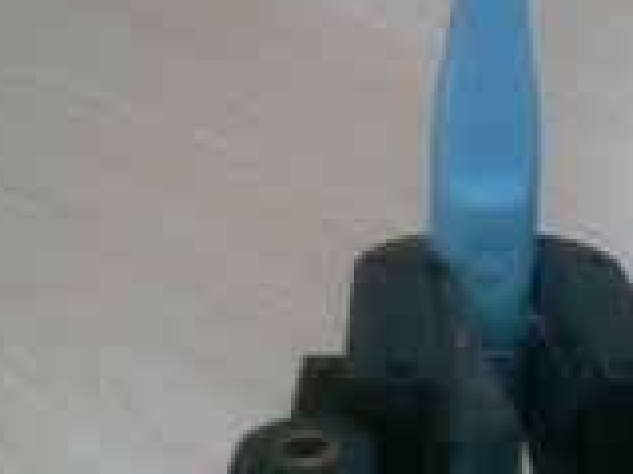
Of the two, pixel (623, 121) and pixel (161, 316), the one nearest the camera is pixel (161, 316).
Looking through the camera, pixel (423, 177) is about 35.5 cm away.
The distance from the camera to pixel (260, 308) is 31.0 cm.
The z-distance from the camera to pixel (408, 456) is 7.5 cm.
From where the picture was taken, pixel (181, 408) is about 28.2 cm away.
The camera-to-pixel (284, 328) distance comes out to 30.3 cm.
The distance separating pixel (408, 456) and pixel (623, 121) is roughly 33.1 cm.
